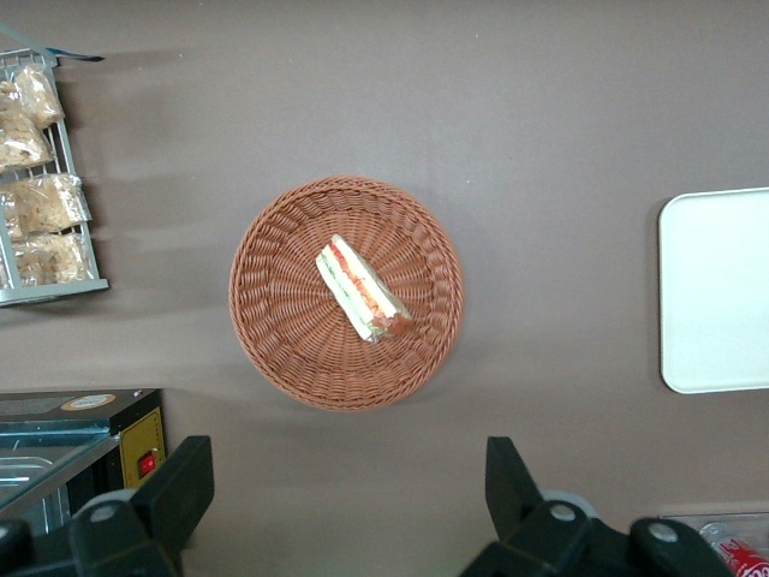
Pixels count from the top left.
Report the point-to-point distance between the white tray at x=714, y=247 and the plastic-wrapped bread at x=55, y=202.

33.4 inches.

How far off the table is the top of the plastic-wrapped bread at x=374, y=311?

4.5 inches.

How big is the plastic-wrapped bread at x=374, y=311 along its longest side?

5.5 inches.

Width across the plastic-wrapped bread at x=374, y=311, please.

2.2 inches.

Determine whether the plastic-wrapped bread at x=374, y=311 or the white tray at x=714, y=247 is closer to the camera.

The plastic-wrapped bread.

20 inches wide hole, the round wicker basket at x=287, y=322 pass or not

Yes.

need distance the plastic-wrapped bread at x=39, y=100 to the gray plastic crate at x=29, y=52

3.0 inches.

